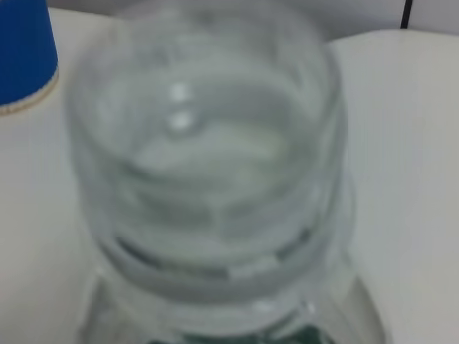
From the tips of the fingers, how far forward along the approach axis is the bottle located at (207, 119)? approx. 21.6 centimetres
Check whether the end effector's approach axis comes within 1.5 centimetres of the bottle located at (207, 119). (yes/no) no
